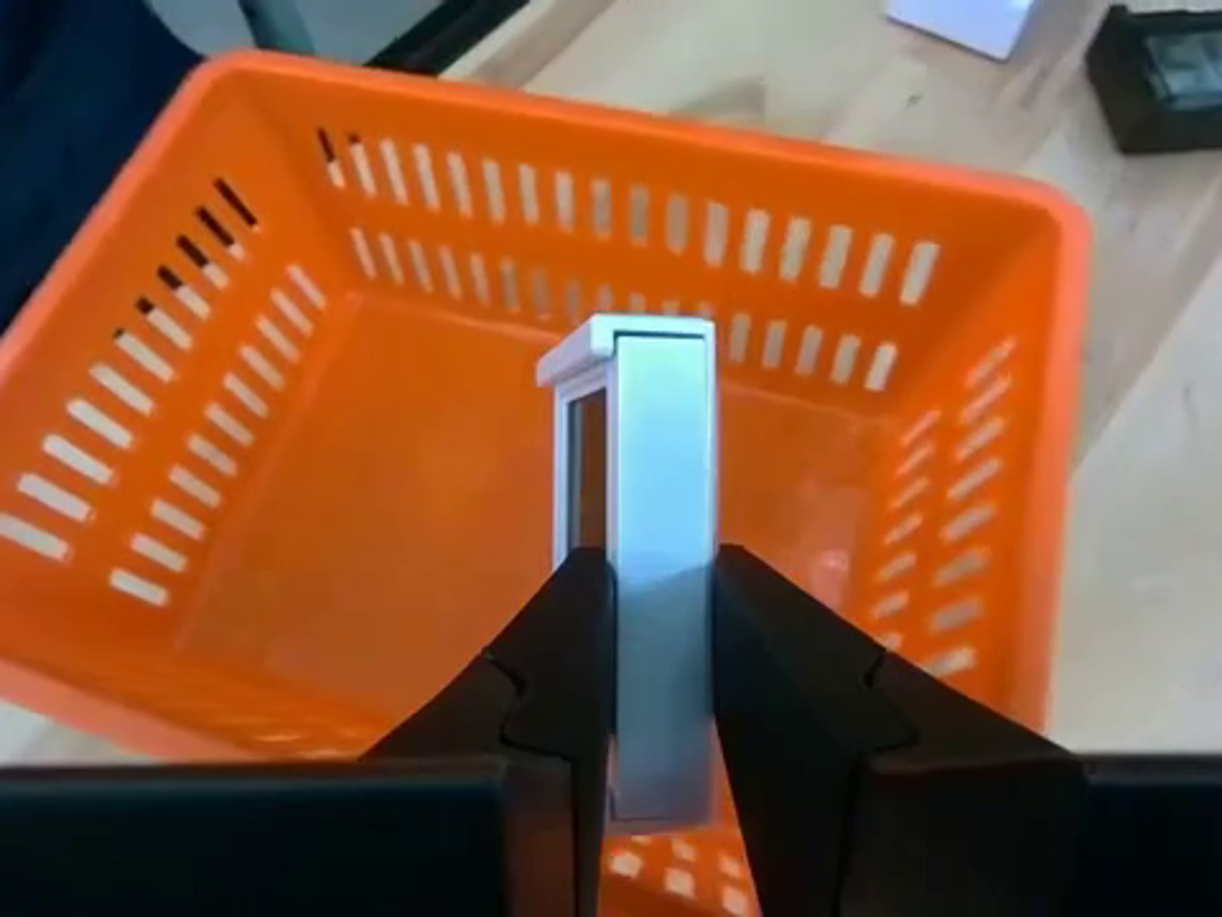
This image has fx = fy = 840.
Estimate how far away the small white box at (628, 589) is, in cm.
10.0
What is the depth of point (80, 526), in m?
0.144
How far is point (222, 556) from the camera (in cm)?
17.0
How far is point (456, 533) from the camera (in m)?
0.169
